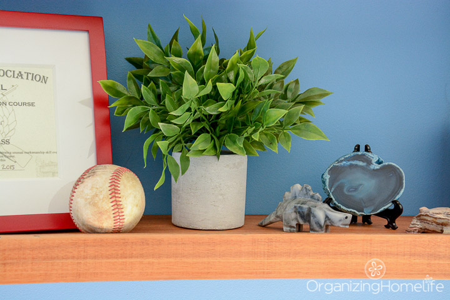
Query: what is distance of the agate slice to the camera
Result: Maybe 57.3 cm.
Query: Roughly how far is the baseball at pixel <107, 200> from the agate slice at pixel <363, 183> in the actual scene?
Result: About 26.9 cm apart.
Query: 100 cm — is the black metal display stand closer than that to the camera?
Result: Yes.
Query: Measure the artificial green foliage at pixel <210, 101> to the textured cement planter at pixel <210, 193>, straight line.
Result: roughly 9.6 cm
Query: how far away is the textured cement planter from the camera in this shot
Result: 54.4 cm from the camera.
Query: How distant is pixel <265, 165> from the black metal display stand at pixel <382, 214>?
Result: I'd say 15.1 cm.
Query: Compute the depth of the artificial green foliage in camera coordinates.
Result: Around 51.4 cm.
